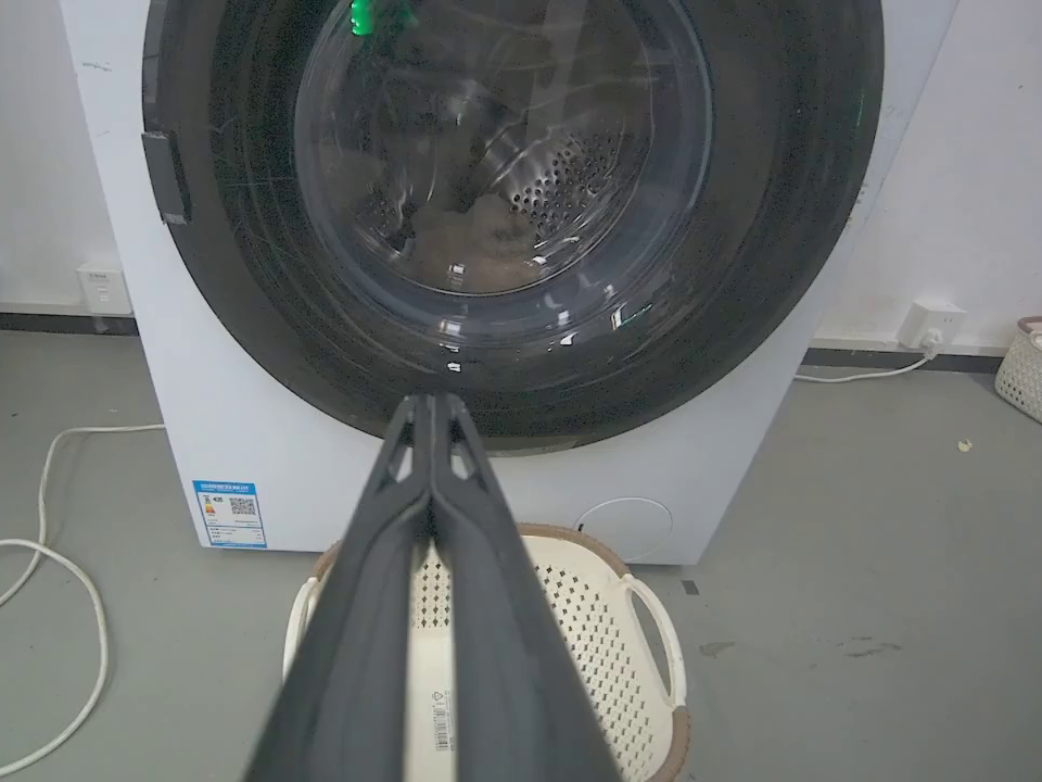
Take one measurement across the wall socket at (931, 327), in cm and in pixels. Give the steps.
Real size ≈ 10.7 cm
Opposite edges: (906, 315), (954, 338)
Size in pixels = √((954 - 906)² + (338 - 315)²) = 53 px
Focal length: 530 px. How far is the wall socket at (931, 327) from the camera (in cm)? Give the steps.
Distance from the camera = focal length × real size / size in pixels = 530 × 10.7 / 53 = 107.0 cm
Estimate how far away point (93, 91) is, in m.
0.355
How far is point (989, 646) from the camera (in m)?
0.611
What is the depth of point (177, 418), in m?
0.517
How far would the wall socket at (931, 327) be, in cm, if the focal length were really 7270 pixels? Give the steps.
Distance from the camera = focal length × real size / size in pixels = 7270 × 10.7 / 53 = 1467.7 cm
